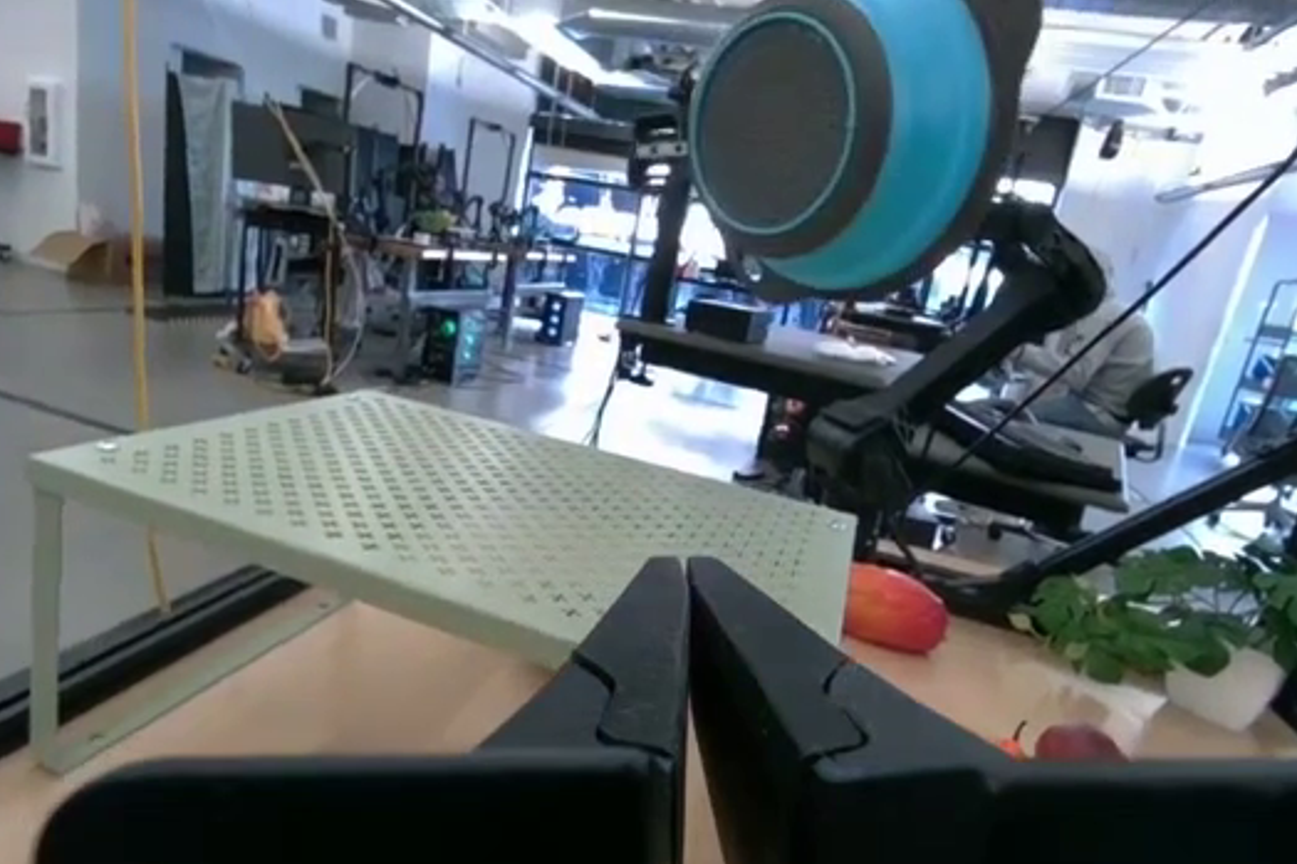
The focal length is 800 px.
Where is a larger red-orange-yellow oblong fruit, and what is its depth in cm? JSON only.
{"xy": [899, 620], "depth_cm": 62.1}
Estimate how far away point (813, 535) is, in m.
0.391
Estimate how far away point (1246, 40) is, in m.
3.958
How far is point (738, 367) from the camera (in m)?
1.254
